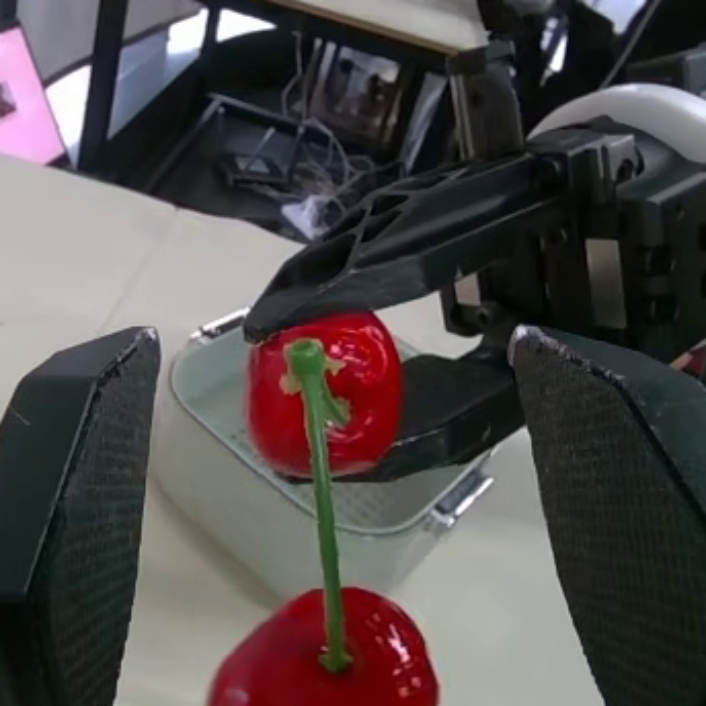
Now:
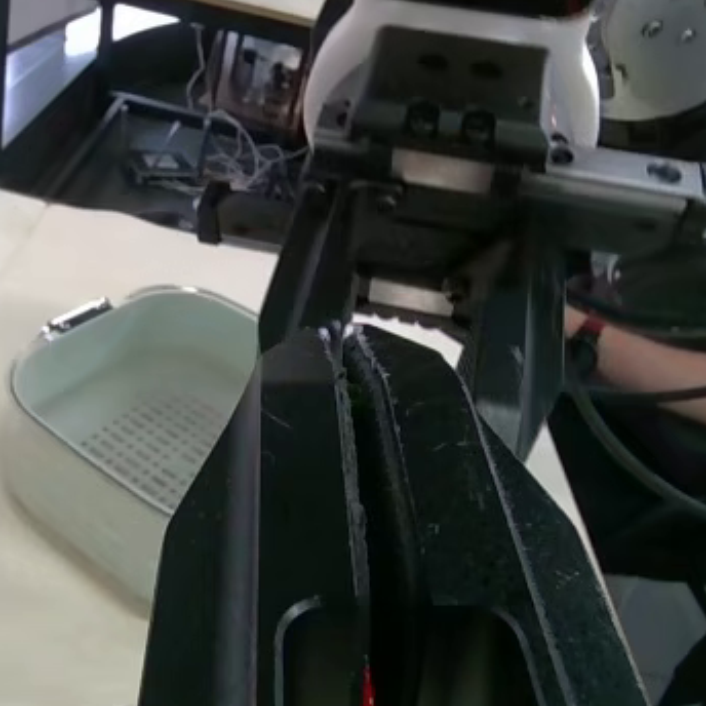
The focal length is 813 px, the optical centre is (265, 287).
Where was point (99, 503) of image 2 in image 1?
[248, 501]
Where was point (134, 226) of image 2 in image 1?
[259, 236]
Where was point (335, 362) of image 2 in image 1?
on the gripper
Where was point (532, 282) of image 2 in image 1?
moved
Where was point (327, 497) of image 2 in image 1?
on the gripper
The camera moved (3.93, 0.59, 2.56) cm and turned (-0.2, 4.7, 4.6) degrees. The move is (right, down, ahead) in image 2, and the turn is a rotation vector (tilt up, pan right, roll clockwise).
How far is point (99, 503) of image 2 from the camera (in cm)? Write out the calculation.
Same point in image 1: (248, 501)
Lens distortion: small
Corrected for the turn = (248, 501) rotated by (0.2, -4.7, -4.6) degrees = (198, 502)
Disparity in x = 198 - 99 = 99 px
Pixels from centre = 198 - 265 = -67 px
Depth = (focal length · move right - pixels from centre · move ahead) / disparity = (813 · 3.93 - (-67) · 2.56) / 99 = (3195.09 - (-171.52)) / 99 = 3366.61 / 99 = 34.0 cm
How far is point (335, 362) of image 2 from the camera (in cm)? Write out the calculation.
Same point in image 1: it moves with the camera, so can't triangulate
Depth ≈ 8.3 cm
